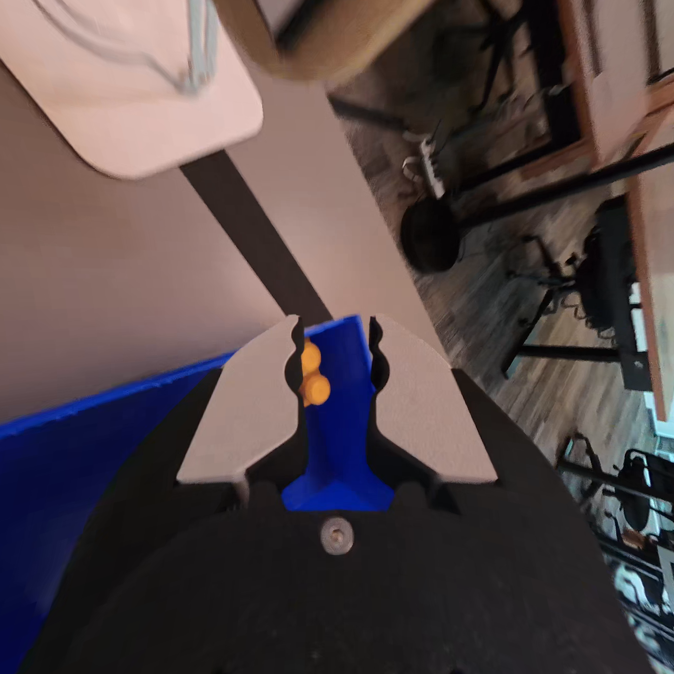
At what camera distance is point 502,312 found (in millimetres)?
1932

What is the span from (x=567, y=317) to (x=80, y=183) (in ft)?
10.808

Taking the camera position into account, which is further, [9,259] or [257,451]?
[9,259]

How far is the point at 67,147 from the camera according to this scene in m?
0.205

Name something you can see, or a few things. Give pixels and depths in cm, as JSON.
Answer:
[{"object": "blue bin", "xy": [109, 437], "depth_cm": 22.1}, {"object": "orange block", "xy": [312, 372], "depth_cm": 25.8}]

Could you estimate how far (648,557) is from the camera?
2.476m

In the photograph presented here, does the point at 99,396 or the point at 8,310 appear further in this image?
the point at 8,310

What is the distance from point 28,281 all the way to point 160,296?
3.06 inches

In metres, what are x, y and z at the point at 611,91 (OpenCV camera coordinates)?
(0.975, -0.872, 1.004)

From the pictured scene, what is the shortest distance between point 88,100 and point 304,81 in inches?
7.92

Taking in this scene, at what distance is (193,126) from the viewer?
0.808 ft

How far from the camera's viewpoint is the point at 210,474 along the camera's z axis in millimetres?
63

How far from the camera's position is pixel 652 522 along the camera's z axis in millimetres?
2592

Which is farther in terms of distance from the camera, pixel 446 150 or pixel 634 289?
pixel 446 150

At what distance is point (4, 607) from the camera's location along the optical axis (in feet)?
0.625

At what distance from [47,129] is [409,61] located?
1.778 metres

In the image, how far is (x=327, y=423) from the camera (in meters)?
0.316

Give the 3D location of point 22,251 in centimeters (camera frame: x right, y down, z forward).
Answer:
(-21.6, -5.8, 19.4)
